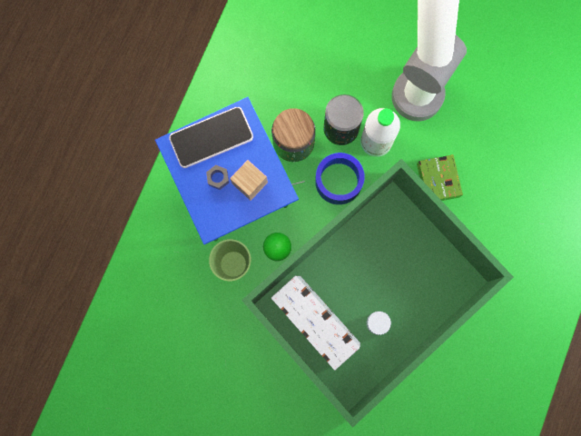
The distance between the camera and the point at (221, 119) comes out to 1.3 meters.
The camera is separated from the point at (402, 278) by 1.4 meters.
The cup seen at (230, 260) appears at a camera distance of 1.4 meters.
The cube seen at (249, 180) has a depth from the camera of 1.3 meters.
